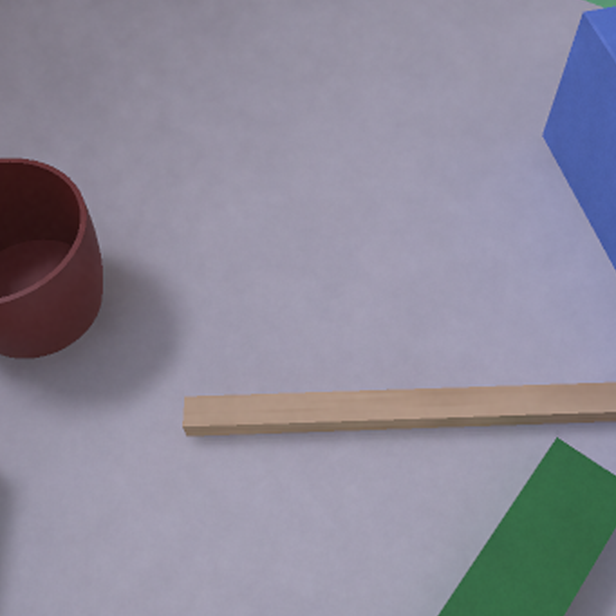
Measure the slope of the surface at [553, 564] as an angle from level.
~0°
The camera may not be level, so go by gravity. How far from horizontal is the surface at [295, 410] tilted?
~0°
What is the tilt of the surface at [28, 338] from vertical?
~8°
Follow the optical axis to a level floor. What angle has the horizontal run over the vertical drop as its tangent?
~32°
